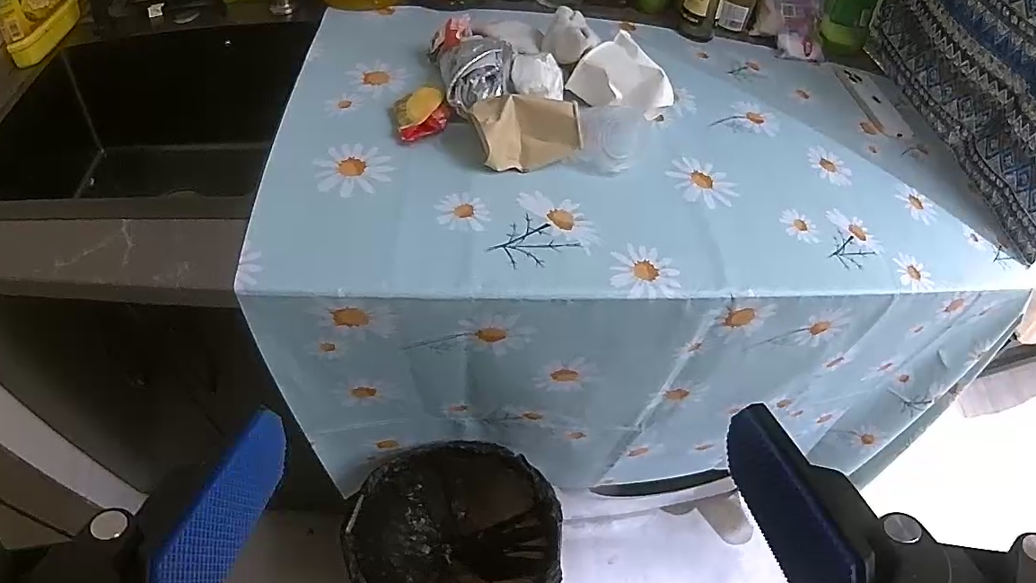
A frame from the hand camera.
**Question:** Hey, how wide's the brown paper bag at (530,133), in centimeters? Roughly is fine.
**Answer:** 8

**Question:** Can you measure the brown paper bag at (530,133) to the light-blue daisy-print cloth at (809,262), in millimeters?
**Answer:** 269

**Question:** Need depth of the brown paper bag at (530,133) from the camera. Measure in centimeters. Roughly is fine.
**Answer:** 44

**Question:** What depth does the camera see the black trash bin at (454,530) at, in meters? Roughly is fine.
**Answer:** 0.70

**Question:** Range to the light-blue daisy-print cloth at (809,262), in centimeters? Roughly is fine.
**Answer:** 44

